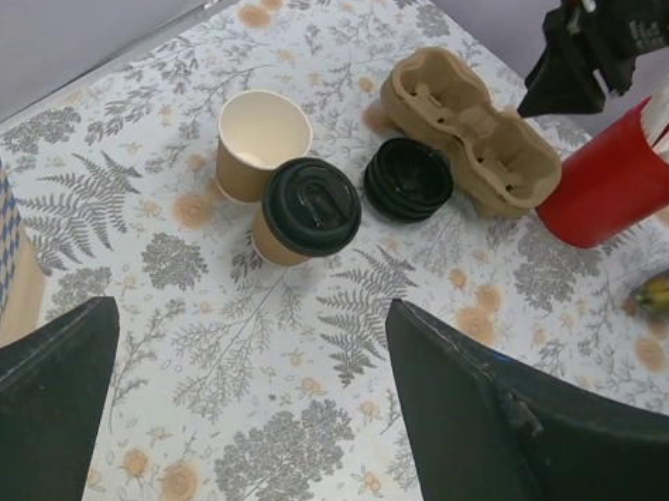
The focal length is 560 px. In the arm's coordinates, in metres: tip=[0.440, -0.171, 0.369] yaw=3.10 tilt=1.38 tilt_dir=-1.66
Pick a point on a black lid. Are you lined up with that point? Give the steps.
Black lid: at (311, 201)
Where the gripper would land if lowered straight down: (153, 466)
Error right in the picture ≈ 0.104 m
Error up in the picture ≈ 0.196 m
Picture right, in the arm's axes = (cos(yaw), sin(yaw)) = (cos(3.10), sin(3.10)) = (-0.999, 0.042)
Picture up, in the arm's axes = (-sin(yaw), cos(yaw)) = (-0.042, -0.999)
Move = error right × picture right + error up × picture up = 0.104 × (-0.999, 0.042) + 0.196 × (-0.042, -0.999) = (-0.112, -0.191) m
Target = tip + move = (0.440, -0.171) + (-0.112, -0.191) = (0.328, -0.362) m
Distance to move = √((-0.112)² + (-0.191)²) = 0.221 m
Lined up (within 0.02 m)? 0.221 ≥ 0.02, so no
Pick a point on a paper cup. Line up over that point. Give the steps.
Paper cup: at (263, 127)
Where the gripper would land if lowered straight down: (153, 466)
Error right in the picture ≈ 0.068 m
Error up in the picture ≈ 0.286 m
Picture right, in the arm's axes = (cos(yaw), sin(yaw)) = (cos(3.10), sin(3.10)) = (-0.999, 0.042)
Picture up, in the arm's axes = (-sin(yaw), cos(yaw)) = (-0.042, -0.999)
Move = error right × picture right + error up × picture up = 0.068 × (-0.999, 0.042) + 0.286 × (-0.042, -0.999) = (-0.080, -0.283) m
Target = tip + move = (0.440, -0.171) + (-0.080, -0.283) = (0.360, -0.454) m
Distance to move = √((-0.080)² + (-0.283)²) = 0.294 m
Lined up before moving (within 0.02 m)? 0.294 ≥ 0.02, so no
